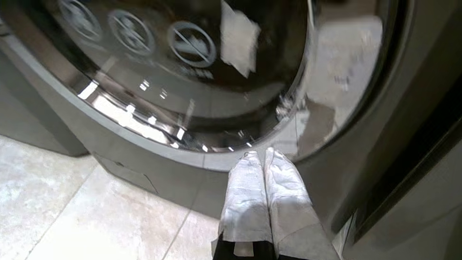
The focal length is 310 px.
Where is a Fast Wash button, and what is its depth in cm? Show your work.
Position in the image: (192, 44)
Opposite edges: (170, 27), (212, 62)
Apparent size = sqrt((212 - 170)^2 + (62 - 27)^2) = 55 px
Physical size: about 5.8 cm
Depth = focal length * physical size / apparent size = 310 * 5.8 / 55 = 32.7 cm
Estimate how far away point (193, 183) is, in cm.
66.7
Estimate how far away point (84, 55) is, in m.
0.440
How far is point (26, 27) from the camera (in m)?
0.426
